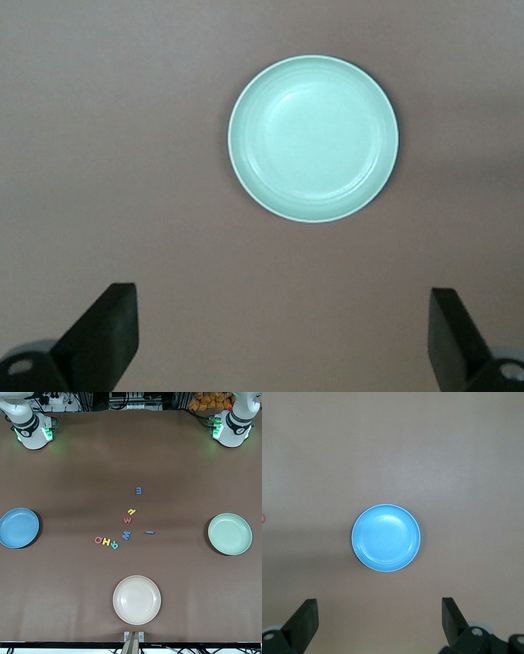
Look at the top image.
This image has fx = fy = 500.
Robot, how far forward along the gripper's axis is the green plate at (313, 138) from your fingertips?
44.5 centimetres.

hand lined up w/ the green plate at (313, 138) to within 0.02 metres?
Yep

